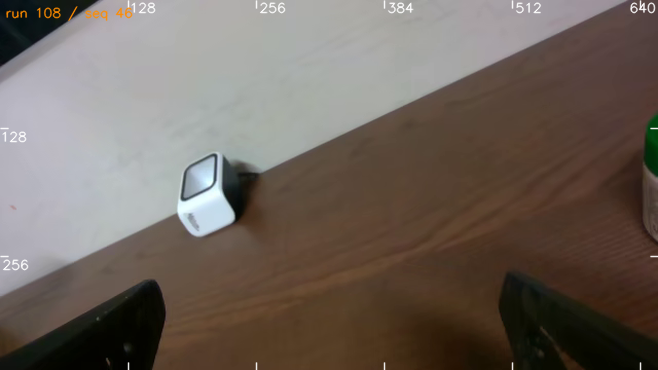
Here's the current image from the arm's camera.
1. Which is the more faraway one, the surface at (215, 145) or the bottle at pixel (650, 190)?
the surface at (215, 145)
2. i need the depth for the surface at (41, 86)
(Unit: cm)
about 56.0 cm
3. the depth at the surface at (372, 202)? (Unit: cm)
about 40.6 cm
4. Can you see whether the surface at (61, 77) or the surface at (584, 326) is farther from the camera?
the surface at (61, 77)
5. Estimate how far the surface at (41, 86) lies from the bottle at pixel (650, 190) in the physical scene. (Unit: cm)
about 78.8 cm
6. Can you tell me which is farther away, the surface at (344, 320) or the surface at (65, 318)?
the surface at (65, 318)
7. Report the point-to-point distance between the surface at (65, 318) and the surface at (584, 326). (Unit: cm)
about 70.9 cm
